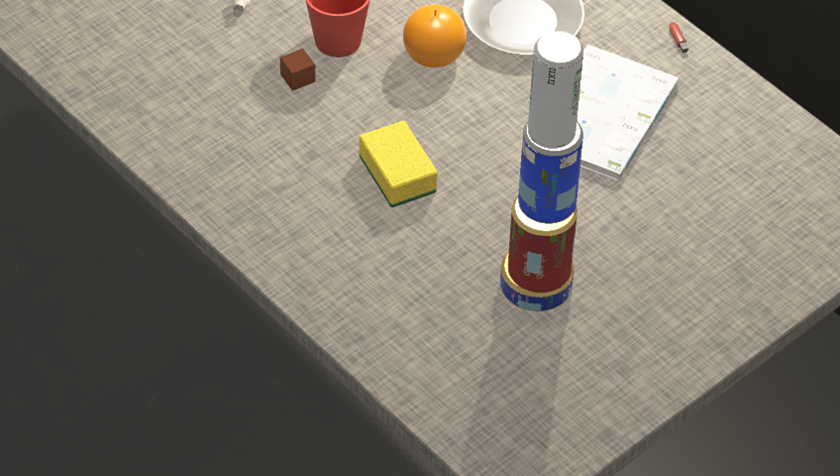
What's the range from the camera to the can at pixel [555, 89]? Answer: 2.72 meters
What's the range from the camera to the plug at pixel [678, 37]? Answer: 3.28 meters
What's the range from the camera to the cube at pixel [297, 69]? Answer: 3.19 meters
What's the range from the camera to the spot at pixel [424, 169]? Answer: 3.09 meters
What's the range from the camera to the book at pixel [617, 109]? Answer: 3.19 meters
